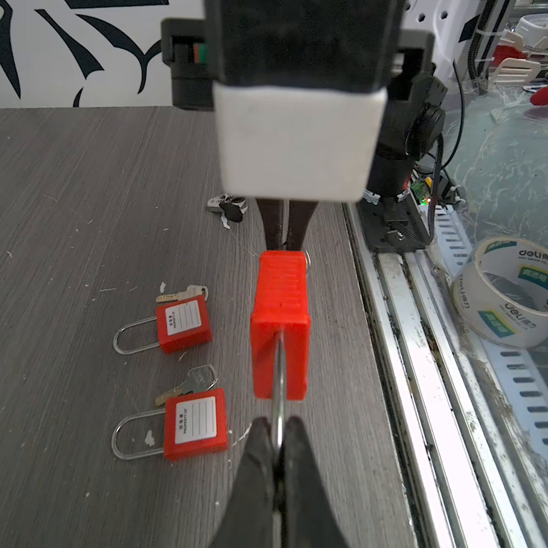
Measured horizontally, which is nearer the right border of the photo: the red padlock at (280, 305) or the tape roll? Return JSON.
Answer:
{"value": "the tape roll"}
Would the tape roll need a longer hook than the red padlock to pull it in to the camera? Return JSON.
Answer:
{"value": "yes"}
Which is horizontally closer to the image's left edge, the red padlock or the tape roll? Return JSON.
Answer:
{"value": "the red padlock"}
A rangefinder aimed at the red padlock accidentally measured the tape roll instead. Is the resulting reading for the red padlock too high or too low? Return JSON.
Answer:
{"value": "too high"}
